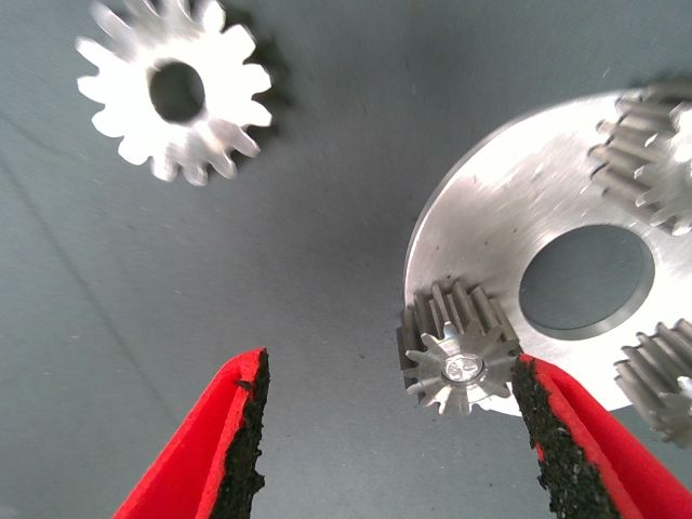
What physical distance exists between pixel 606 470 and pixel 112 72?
13.4cm

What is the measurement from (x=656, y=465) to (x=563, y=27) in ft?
0.403

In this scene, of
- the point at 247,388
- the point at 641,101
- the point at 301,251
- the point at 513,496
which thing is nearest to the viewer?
the point at 247,388

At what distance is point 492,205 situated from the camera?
0.476ft

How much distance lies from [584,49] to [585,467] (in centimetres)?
12.3

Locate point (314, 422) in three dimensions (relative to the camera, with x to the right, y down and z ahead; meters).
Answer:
(-0.019, 0.076, 0.203)

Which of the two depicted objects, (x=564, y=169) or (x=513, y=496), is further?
(x=513, y=496)

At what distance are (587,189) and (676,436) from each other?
97mm

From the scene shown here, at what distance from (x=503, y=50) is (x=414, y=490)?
21.2 centimetres

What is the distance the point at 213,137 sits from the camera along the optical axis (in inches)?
4.42

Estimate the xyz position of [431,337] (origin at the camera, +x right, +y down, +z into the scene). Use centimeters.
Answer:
(2.6, 2.4, 13.9)

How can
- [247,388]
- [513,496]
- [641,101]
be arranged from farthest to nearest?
[513,496] → [641,101] → [247,388]

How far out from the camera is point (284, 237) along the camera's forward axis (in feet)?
0.522

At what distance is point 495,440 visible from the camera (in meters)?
0.208

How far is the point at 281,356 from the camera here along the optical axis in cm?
18.5

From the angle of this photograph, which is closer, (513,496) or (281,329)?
(281,329)

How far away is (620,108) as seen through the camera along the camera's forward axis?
0.129 metres

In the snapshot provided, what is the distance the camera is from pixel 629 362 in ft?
0.546

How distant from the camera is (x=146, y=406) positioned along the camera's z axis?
19.9cm

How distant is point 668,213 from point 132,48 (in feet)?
0.492

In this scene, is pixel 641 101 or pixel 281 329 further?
pixel 281 329

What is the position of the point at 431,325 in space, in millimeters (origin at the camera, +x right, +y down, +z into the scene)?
(28, 21, 149)

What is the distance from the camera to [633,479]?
0.064 meters
